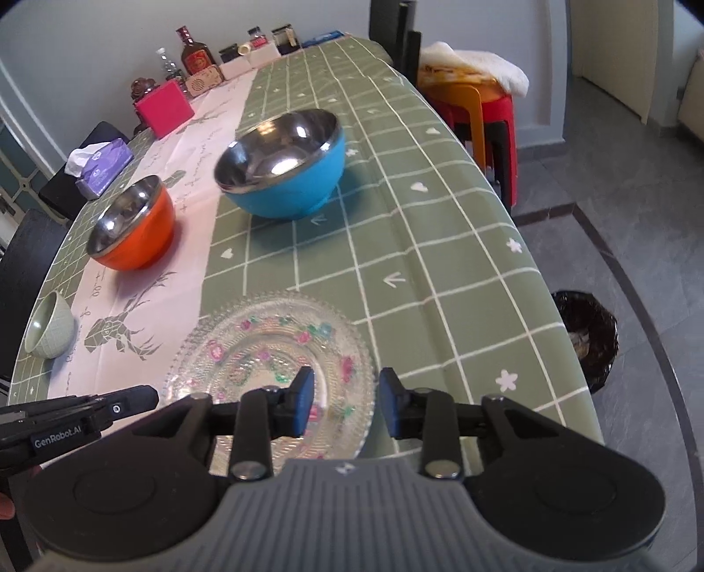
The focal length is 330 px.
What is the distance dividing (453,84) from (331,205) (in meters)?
0.735

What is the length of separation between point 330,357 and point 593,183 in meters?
1.581

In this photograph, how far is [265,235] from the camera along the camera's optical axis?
317 mm

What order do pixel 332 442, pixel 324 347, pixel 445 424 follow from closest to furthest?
pixel 445 424 → pixel 332 442 → pixel 324 347

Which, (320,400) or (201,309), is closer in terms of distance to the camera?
(320,400)

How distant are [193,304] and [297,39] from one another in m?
1.006

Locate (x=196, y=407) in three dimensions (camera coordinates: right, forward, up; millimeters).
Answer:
(-42, 83, -31)

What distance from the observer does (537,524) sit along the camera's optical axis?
37 millimetres

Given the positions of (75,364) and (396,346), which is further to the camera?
(75,364)

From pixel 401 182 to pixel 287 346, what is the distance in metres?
0.190

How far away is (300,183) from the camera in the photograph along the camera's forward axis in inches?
10.08

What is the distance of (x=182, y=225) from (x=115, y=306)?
13.7 cm

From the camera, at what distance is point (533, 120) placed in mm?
1158

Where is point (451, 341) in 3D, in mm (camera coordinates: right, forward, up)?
(67, 204, -29)

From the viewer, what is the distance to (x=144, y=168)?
591 millimetres

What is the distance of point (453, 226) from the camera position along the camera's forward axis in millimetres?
255

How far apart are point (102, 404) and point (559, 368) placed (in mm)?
283

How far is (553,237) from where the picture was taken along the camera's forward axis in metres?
1.061

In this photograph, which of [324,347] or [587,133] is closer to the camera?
[324,347]

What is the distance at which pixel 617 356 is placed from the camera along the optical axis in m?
0.765

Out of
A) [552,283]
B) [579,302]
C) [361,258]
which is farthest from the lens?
[552,283]

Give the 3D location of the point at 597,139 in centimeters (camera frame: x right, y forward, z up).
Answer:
(139.3, 127.7, 87.2)

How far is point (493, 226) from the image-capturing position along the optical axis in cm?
24.4
